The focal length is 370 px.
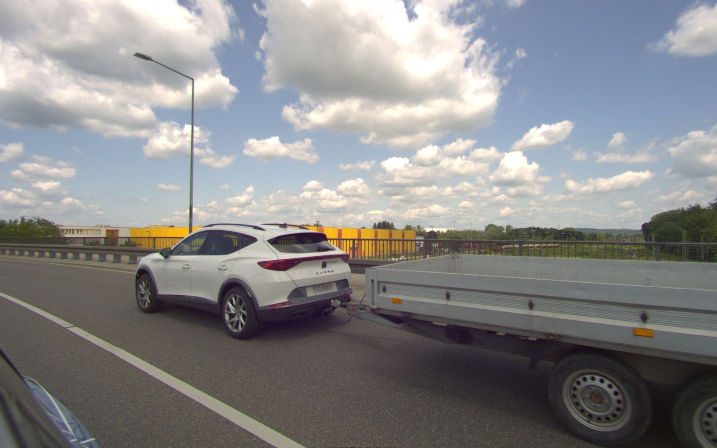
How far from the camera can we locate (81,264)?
1578 centimetres

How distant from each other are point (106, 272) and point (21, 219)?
73147 mm

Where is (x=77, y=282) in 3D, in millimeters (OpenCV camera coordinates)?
(-7906, 1671, 10681)

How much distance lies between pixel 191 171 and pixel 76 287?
899cm

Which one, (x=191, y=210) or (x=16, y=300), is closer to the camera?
(x=16, y=300)

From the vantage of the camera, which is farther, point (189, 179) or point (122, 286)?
point (189, 179)

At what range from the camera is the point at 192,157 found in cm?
1782

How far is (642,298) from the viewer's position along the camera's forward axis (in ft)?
11.9

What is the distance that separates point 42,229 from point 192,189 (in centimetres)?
6655

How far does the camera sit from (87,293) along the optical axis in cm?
875

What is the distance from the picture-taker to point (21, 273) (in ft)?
43.7

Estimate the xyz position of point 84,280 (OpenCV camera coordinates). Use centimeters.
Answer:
(-810, 169, 1122)

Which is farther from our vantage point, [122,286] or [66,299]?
[122,286]

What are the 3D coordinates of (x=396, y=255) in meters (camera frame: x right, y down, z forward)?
(0.55, 0.41, 4.73)

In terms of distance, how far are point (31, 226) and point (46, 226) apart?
2210 millimetres

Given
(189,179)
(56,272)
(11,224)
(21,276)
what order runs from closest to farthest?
(21,276) < (56,272) < (189,179) < (11,224)

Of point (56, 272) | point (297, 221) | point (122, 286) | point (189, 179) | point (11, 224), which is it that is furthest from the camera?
point (11, 224)

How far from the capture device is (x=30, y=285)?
10.4 meters

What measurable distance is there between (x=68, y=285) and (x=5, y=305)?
8.40ft

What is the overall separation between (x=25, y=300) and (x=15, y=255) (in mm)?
21089

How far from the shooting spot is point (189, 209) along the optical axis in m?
17.6

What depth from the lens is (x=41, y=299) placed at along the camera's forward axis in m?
8.08

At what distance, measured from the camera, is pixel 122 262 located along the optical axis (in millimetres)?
16096
